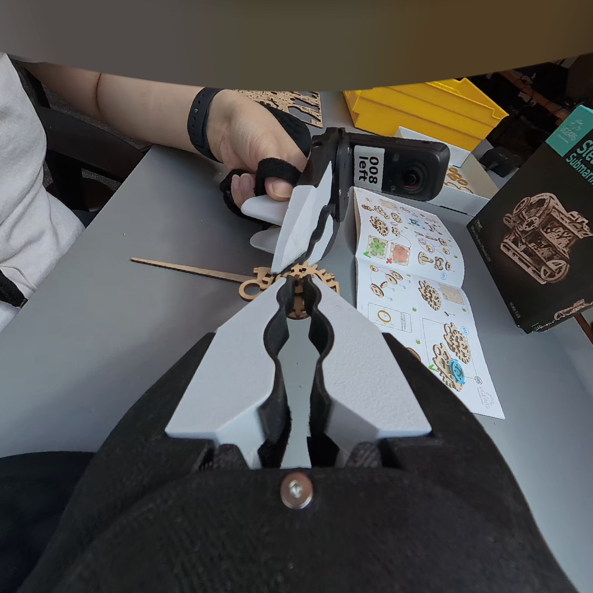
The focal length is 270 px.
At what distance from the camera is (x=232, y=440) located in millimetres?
65

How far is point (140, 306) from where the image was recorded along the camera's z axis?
0.20 metres

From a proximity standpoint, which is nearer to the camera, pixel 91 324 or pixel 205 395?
pixel 205 395

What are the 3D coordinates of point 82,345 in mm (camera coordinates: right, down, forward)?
(-142, 32, 179)

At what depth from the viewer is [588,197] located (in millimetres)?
271

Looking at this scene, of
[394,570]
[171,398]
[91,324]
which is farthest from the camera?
[91,324]

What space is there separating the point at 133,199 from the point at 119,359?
0.546 ft

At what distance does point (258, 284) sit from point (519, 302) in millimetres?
329

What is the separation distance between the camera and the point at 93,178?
94.6 centimetres

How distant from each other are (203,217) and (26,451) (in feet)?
0.72

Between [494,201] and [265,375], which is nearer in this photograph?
[265,375]

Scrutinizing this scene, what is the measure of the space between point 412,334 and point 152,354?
22.6 centimetres

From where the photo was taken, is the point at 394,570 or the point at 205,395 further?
the point at 205,395

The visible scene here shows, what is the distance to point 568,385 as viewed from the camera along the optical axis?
281 millimetres

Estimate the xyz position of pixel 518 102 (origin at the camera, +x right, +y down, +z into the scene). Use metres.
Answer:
(1.785, -1.563, 2.187)

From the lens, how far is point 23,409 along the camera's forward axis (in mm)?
152

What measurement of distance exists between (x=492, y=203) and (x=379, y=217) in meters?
0.18

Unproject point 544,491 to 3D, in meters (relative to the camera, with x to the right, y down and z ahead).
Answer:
(0.194, 0.153, 0.205)

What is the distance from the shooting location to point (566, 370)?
29.4 cm

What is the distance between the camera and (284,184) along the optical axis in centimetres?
19.4

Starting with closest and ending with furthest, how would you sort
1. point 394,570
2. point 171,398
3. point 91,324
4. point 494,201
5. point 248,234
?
point 394,570 < point 171,398 < point 91,324 < point 248,234 < point 494,201

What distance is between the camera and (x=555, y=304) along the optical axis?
0.923ft

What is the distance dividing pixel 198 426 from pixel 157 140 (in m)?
0.36
